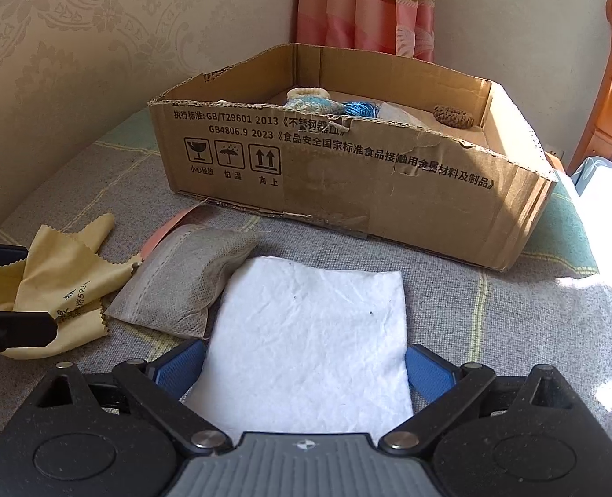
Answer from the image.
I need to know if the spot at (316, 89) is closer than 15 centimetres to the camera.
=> No.
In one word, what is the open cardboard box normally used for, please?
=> Storage
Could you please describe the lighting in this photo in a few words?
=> Bright, with sunlight and shadows.
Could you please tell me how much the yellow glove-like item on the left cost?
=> I'm sorry, but the photo doesn't show what the yellow item cost.
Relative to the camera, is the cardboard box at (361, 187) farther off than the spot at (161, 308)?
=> Yes.
